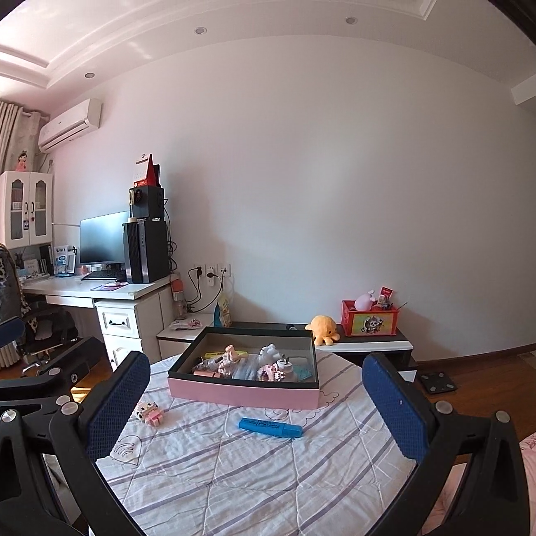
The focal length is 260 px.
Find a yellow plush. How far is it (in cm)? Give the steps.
Pixel: (323, 328)
Edge pixels: (315, 316), (332, 345)
Size in the image = √((332 − 315)² + (345 − 316)²) = 34 px
Physical size ≈ 18.4 cm
Distance = focal length × physical size / size in the image = 260 × 18.4 / 34 = 140.7 cm
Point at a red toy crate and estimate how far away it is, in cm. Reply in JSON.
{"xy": [369, 322], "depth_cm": 136.0}
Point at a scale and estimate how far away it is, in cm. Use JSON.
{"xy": [439, 381], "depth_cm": 135.2}
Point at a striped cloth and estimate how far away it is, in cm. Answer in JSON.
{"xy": [243, 465], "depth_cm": 28.6}
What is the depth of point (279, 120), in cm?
142.2
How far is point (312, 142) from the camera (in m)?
1.420
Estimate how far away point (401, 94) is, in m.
1.216
